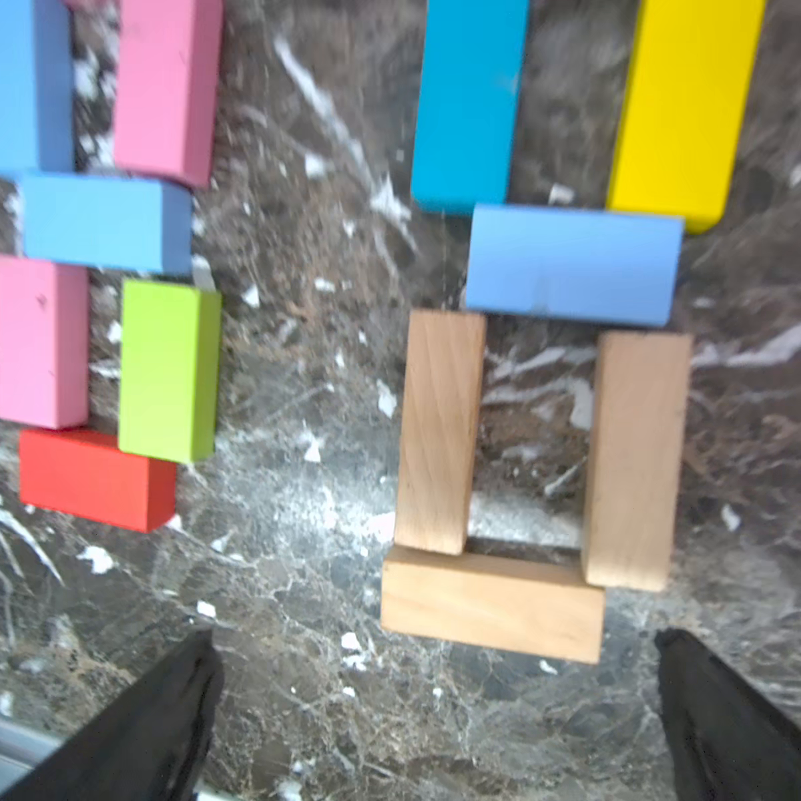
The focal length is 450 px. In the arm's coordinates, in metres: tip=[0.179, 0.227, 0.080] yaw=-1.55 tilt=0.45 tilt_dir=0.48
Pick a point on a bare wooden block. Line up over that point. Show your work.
Bare wooden block: at (473, 599)
Where the gripper would land: (479, 535)
Error right in the image ≈ 0.000 m
Error up in the image ≈ -0.015 m
Image right, in the arm's axes = (cos(yaw), sin(yaw)) = (cos(-1.55), sin(-1.55)) = (0.021, -1.000)
Image up, in the arm's axes = (-sin(yaw), cos(yaw)) = (1.000, 0.021)
Move = error right · image right + error up · image up = 0.000 · (0.021, -1.000) + (-0.015) · (1.000, 0.021) = (-0.015, 0.000) m
New position = tip + move = (0.179, 0.227) + (-0.015, 0.000) = (0.164, 0.227) m
Distance to move = √((-0.015)² + 0.000²) = 0.015 m
Lined up before moving (within 0.02 m)? 0.015 < 0.02, so yes
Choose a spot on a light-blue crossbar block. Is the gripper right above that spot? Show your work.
Light-blue crossbar block: at (554, 262)
Where the gripper would land: (479, 535)
Error right in the image ≈ 0.024 m
Error up in the image ≈ 0.087 m
Image right, in the arm's axes = (cos(yaw), sin(yaw)) = (cos(-1.55), sin(-1.55)) = (0.021, -1.000)
Image up, in the arm's axes = (-sin(yaw), cos(yaw)) = (1.000, 0.021)
Move = error right · image right + error up · image up = 0.024 · (0.021, -1.000) + 0.087 · (1.000, 0.021) = (0.088, -0.022) m
New position = tip + move = (0.179, 0.227) + (0.088, -0.022) = (0.267, 0.205) m
Distance to move = √(0.088² + (-0.022)²) = 0.091 m
Lined up (within 0.02 m)? 0.091 ≥ 0.02, so no
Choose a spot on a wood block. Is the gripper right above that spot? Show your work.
Wood block: at (643, 362)
Where the gripper would land: (479, 535)
Error right in the image ≈ 0.050 m
Error up in the image ≈ 0.059 m
Image right, in the arm's axes = (cos(yaw), sin(yaw)) = (cos(-1.55), sin(-1.55)) = (0.021, -1.000)
Image up, in the arm's axes = (-sin(yaw), cos(yaw)) = (1.000, 0.021)
Move = error right · image right + error up · image up = 0.050 · (0.021, -1.000) + 0.059 · (1.000, 0.021) = (0.060, -0.049) m
New position = tip + move = (0.179, 0.227) + (0.060, -0.049) = (0.239, 0.178) m
Distance to move = √(0.060² + (-0.049)²) = 0.077 m
Lined up (within 0.02 m)? 0.077 ≥ 0.02, so no
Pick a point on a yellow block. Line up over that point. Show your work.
Yellow block: at (696, 37)
Where the gripper would land: (479, 535)
Error right in the image ≈ 0.060 m
Error up in the image ≈ 0.141 m
Image right, in the arm's axes = (cos(yaw), sin(yaw)) = (cos(-1.55), sin(-1.55)) = (0.021, -1.000)
Image up, in the arm's axes = (-sin(yaw), cos(yaw)) = (1.000, 0.021)
Move = error right · image right + error up · image up = 0.060 · (0.021, -1.000) + 0.141 · (1.000, 0.021) = (0.142, -0.057) m
New position = tip + move = (0.179, 0.227) + (0.142, -0.057) = (0.321, 0.170) m
Distance to move = √(0.142² + (-0.057)²) = 0.153 m
Lined up before moving (within 0.02 m)? 0.153 ≥ 0.02, so no
